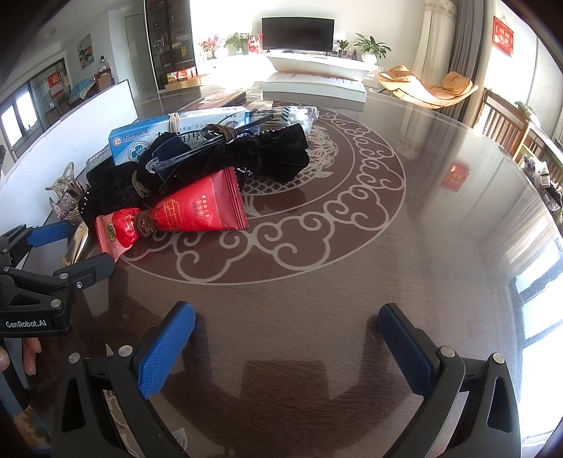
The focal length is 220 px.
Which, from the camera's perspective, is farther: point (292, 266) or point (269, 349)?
point (292, 266)

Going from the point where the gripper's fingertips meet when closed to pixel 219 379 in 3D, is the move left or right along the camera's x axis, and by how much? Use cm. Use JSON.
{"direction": "left", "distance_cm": 3.1}

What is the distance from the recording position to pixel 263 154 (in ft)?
0.513

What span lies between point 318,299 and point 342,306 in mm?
13

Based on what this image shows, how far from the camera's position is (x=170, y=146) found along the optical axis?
13.9 cm

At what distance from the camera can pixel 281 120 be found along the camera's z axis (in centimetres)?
20.6

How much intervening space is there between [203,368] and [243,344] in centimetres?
2.4

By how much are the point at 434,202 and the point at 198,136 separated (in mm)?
209

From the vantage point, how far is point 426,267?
0.386ft

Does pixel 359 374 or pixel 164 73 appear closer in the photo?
pixel 359 374

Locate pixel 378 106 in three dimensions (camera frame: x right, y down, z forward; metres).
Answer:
(0.178, -0.255, 0.324)

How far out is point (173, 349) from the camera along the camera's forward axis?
7.4 centimetres

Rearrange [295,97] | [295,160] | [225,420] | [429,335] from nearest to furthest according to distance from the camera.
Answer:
[225,420], [429,335], [295,160], [295,97]

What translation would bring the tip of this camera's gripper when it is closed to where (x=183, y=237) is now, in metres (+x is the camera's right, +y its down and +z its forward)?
(-0.066, -0.039, 0.002)

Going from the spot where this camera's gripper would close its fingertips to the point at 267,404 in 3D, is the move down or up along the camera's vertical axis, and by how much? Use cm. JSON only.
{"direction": "down", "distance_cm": 3.6}

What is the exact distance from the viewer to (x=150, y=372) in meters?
0.054

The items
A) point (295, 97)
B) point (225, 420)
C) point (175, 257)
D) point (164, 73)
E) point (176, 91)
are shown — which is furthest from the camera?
point (164, 73)

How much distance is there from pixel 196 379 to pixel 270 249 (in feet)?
0.271

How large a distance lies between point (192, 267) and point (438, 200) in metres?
0.208

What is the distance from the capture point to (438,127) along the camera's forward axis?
11.77 inches

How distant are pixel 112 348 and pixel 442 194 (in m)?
0.289

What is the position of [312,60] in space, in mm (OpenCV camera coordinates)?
(58, -360, 318)

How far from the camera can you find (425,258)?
0.401 ft

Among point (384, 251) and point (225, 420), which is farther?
point (384, 251)

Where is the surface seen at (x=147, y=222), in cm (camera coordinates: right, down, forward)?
(-9.2, -1.3, 12.5)

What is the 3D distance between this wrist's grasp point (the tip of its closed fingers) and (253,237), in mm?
43

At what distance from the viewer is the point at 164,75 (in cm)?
210.7
